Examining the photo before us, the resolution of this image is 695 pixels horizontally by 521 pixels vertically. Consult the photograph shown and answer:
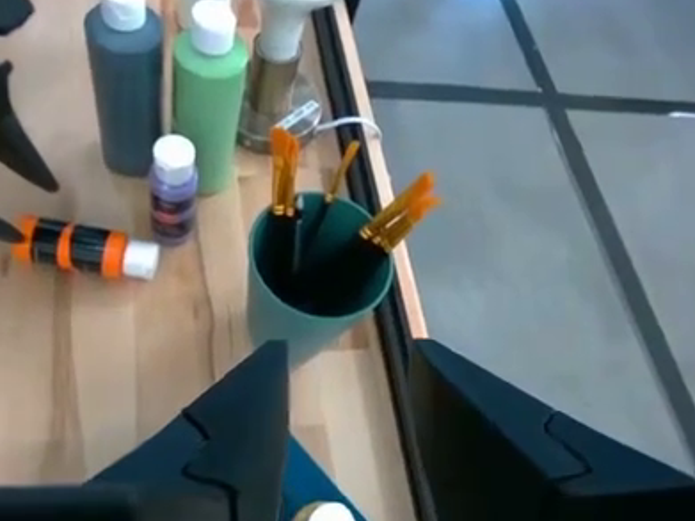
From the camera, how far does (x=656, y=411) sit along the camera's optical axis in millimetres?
1504

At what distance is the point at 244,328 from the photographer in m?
0.432

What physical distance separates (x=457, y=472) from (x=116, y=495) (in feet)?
0.201

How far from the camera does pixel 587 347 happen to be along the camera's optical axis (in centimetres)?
153.7

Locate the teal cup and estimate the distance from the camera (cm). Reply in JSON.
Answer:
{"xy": [319, 276], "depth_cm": 38.8}

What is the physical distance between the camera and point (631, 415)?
1.477 meters

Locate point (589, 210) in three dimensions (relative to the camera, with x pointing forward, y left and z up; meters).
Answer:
(1.778, -0.715, 0.148)

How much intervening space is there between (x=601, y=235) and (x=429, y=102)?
0.647 metres

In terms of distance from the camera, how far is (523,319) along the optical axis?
1524mm

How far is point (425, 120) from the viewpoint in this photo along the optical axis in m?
1.778

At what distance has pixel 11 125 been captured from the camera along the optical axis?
321 millimetres

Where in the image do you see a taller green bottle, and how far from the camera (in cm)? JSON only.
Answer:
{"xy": [212, 70], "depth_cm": 36.5}

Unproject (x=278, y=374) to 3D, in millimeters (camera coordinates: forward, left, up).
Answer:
(88, 11, -17)

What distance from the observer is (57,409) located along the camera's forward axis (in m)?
0.368

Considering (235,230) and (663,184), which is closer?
(235,230)

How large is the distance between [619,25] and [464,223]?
1268 millimetres

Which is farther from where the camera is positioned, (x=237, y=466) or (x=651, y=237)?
(x=651, y=237)

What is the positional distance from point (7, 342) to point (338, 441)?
24.0cm

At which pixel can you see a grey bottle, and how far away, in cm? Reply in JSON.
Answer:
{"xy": [127, 70], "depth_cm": 37.4}

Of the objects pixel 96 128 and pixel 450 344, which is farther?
pixel 450 344
